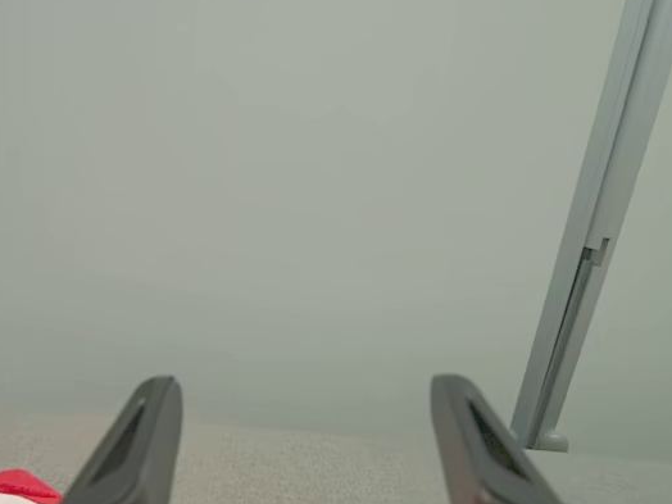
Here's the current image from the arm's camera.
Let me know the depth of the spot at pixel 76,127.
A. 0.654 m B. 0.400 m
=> A.
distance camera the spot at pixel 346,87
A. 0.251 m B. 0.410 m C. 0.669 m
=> C.
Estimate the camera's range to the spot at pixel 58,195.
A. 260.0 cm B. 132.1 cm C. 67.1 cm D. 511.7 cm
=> C.
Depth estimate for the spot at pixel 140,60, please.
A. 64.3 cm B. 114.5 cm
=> A.
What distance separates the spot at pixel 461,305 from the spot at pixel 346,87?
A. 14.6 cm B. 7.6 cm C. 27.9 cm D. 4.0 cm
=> C.
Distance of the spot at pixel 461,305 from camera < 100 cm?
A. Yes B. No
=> A.
